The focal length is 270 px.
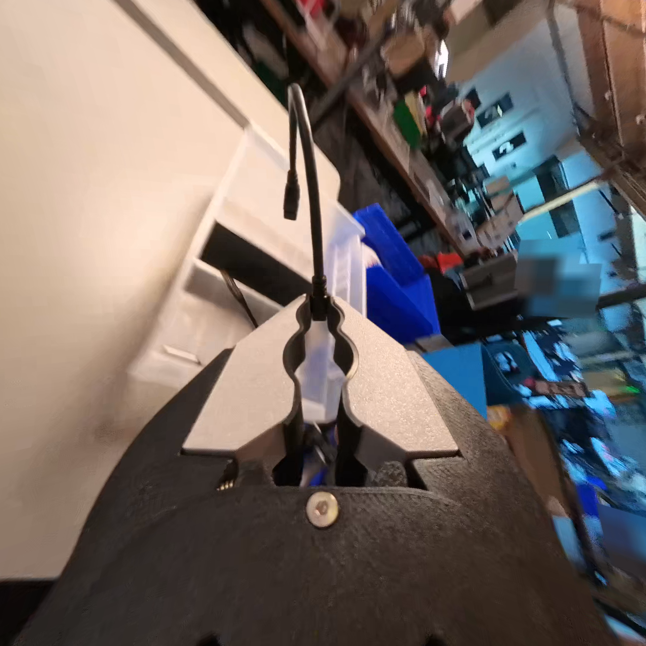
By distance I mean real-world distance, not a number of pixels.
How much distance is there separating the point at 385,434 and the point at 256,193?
1.385 feet

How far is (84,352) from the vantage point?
0.220 metres

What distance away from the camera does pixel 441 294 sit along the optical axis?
2.079 metres

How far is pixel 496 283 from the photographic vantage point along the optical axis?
1502 millimetres

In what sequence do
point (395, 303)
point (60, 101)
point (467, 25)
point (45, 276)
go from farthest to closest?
point (467, 25)
point (395, 303)
point (60, 101)
point (45, 276)

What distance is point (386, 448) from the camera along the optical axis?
0.218ft

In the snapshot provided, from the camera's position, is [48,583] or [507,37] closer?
[48,583]

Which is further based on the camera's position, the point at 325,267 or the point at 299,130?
the point at 325,267

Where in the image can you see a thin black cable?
(313, 209)

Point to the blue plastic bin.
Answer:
(395, 279)

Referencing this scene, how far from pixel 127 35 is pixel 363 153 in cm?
371.9

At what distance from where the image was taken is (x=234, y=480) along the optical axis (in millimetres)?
62

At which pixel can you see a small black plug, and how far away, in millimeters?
(290, 195), 169 millimeters

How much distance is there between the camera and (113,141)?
295mm

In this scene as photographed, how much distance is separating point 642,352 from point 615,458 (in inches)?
89.21

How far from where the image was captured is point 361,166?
10.800ft

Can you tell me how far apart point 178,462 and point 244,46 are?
2667 mm

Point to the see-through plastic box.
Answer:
(244,209)

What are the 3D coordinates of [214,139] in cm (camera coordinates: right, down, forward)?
(-16.3, -27.7, 40.8)

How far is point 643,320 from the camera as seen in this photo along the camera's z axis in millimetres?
4946

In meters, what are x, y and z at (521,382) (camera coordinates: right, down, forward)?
(0.474, 0.142, 0.648)
